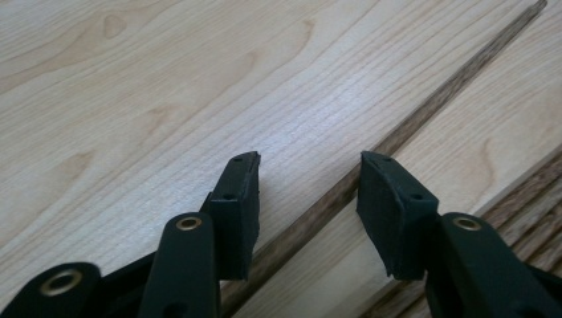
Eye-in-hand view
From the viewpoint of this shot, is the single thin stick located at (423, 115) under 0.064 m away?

No.

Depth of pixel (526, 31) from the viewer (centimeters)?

13.9 cm.

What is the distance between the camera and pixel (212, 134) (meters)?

0.120 m.

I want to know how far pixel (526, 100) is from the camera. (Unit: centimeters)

12.5 cm.

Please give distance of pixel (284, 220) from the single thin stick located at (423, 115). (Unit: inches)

2.9 in.

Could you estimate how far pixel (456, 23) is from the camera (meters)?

0.141 m.

